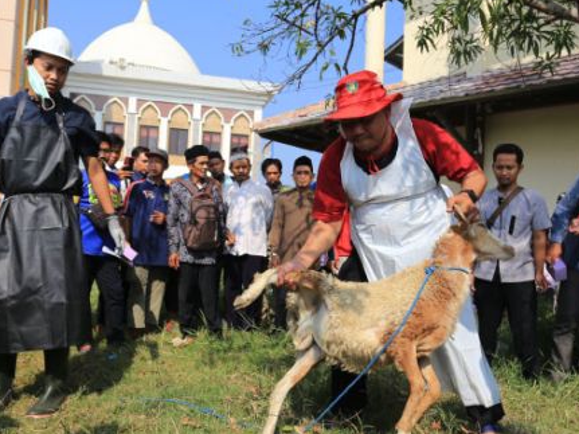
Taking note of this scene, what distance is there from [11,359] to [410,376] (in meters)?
2.87

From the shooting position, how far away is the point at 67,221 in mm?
4185

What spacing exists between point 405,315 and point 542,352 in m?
3.14

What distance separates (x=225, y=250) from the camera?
753cm

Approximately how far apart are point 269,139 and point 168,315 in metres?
8.10

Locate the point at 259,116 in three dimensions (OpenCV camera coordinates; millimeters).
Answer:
(-1592, -5498, 33146)

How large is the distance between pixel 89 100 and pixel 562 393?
29.8 metres

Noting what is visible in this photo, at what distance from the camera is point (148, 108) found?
104ft

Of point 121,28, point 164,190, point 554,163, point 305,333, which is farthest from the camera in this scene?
point 121,28

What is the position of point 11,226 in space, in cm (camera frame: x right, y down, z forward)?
(-183, 6, 405)

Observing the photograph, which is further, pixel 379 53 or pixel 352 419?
pixel 379 53

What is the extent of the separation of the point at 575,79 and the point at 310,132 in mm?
6897

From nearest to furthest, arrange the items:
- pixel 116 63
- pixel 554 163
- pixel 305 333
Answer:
pixel 305 333, pixel 554 163, pixel 116 63

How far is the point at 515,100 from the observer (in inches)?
396

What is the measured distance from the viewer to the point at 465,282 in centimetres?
306

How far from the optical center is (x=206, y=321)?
6.79 metres

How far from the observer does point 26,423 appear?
12.6ft

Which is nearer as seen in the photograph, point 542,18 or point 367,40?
point 542,18

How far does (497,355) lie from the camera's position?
530 centimetres

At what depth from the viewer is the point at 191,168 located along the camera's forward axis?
284 inches

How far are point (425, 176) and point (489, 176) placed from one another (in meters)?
8.64

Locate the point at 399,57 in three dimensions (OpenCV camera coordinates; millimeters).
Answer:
(3304, -4773, 17984)

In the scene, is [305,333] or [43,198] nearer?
[305,333]
